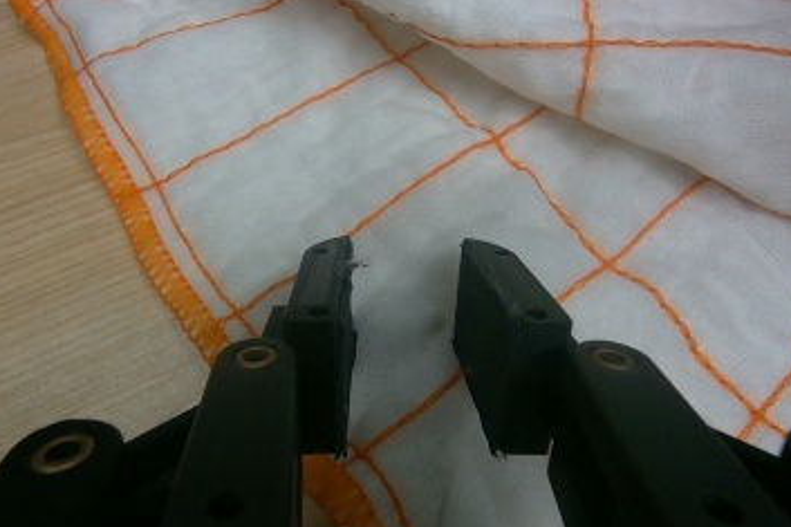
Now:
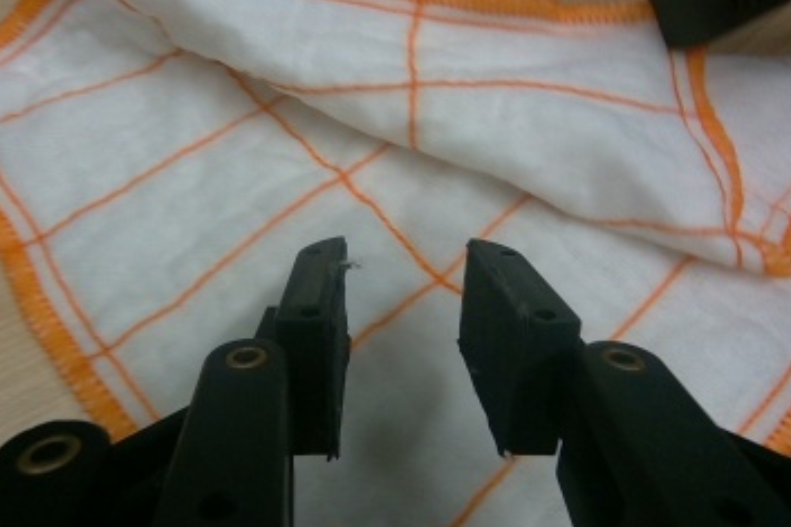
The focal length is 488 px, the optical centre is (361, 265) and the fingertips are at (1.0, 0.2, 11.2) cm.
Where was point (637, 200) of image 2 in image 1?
out of view
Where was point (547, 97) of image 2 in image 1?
[759, 63]
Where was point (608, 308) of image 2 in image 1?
out of view
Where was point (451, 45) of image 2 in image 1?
out of view
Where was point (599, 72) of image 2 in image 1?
out of view
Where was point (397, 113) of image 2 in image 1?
[567, 77]
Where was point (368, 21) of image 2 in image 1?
out of view
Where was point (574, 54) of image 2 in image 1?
out of view
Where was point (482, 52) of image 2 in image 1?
[675, 5]
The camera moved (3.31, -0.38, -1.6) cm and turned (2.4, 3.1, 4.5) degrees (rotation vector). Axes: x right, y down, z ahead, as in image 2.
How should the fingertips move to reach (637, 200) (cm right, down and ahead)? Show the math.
Same point in image 1: out of view, so can't triangulate
Estimated depth ≈ 14.0 cm
Right of the camera = (x − centre x) × depth / focal length = (637 − 361) × 14.0 / 488 = 7.9 cm
Down from the camera = (y − centre y) × depth / focal length = (200 − 265) × 14.0 / 488 = -1.9 cm
From the fingertips = (right, down, depth) − fingertips = (7.9, -1.9, 14.0) − (1.0, 0.2, 11.2) = (6.9, -2.1, 2.8) cm
Would closing now pinch that exact spot? no
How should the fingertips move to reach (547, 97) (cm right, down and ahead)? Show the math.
Same point in image 1: (759, 63)
Lens distortion: small
With the camera's turn undone = (759, 63) rotated by (-2.4, -3.1, -4.5) degrees = (696, 66)
Shift in x = 696 − 547 = 149 px
Pixels from centre = 696 − 361 = 335 px
Depth = (focal length × move right − pixels from centre × move ahead) / shift = (488 × 3.31 − 335 × (-1.6)) / 149 = (1615.28 − (-536)) / 149 = 2151.28 / 149 = 14.4 cm
Right of the camera = (x − centre x) × depth / focal length = (547 − 361) × 14.4 / 488 = 5.5 cm
Down from the camera = (y − centre y) × depth / focal length = (97 − 265) × 14.4 / 488 = -5.0 cm
From the fingertips = (right, down, depth) − fingertips = (5.5, -5.0, 14.4) − (1.0, 0.2, 11.2) = (4.5, -5.2, 3.2) cm
Would closing now pinch that exact spot? no
